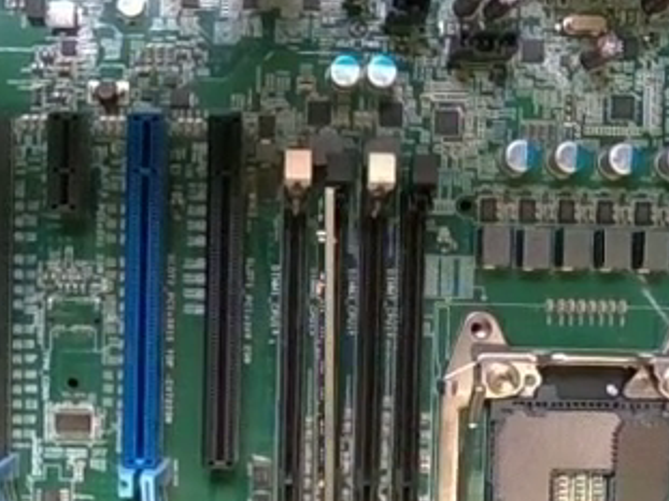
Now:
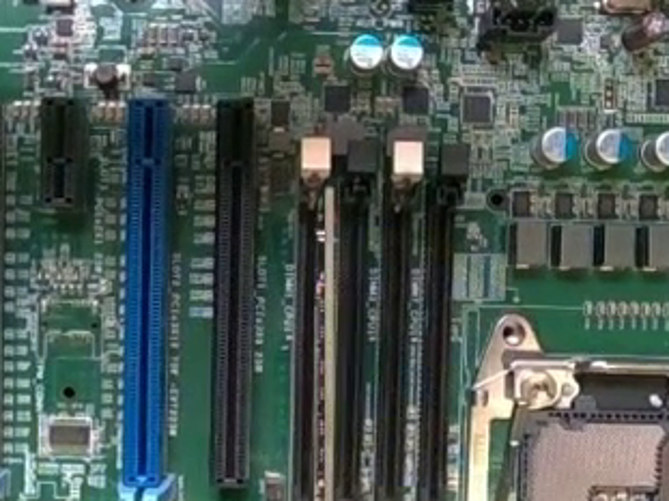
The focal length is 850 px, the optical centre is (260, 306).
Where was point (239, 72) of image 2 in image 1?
[229, 88]
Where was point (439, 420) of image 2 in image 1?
[412, 408]
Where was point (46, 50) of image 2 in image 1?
[52, 68]
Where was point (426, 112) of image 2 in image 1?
[401, 126]
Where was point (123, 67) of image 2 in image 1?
[122, 84]
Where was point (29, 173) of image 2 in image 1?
[36, 181]
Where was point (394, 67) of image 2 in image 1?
[371, 84]
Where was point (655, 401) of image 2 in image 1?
[611, 390]
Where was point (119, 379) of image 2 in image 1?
[119, 370]
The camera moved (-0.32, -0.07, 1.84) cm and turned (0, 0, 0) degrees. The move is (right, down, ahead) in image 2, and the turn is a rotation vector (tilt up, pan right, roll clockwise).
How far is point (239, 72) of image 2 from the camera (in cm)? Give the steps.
Match in image 1: (229, 88)
Lens distortion: small
Corrected for the turn = (229, 88) rotated by (0, 0, 0) degrees = (229, 88)
Disparity in y = 88 − 72 = 16 px
Pixels from centre = 88 − 306 = -218 px
Depth = (focal length × move down − pixels from centre × move ahead) / disparity = (850 × (-0.07) − (-218) × 1.84) / 16 = (-59.5 − (-401.12)) / 16 = 341.62 / 16 = 21.4 cm
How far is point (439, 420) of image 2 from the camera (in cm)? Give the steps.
Match in image 1: (412, 408)
Lens distortion: small
Corrected for the turn = (412, 408) rotated by (0, 0, 0) degrees = (412, 408)
Disparity in x = 412 − 439 = -27 px
Pixels from centre = 412 − 260 = 152 px
Depth = (focal length × move right − pixels from centre × move ahead) / disparity = (850 × (-0.32) − 152 × 1.84) / (-27) = (-272 − 279.68) / (-27) = -551.68 / (-27) = 20.4 cm
